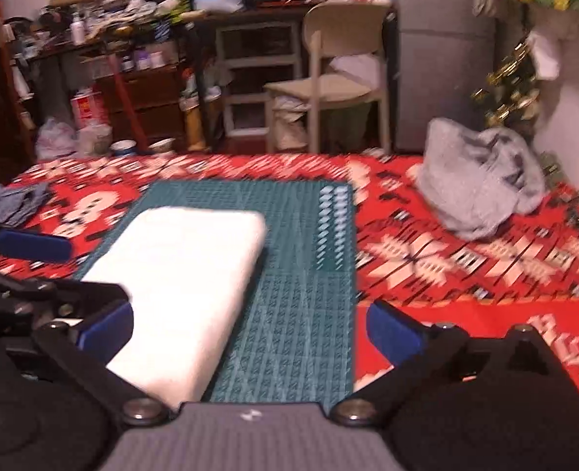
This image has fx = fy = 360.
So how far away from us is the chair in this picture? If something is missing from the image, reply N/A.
Somewhere near 125.6 centimetres.
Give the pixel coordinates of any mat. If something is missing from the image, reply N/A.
304,283
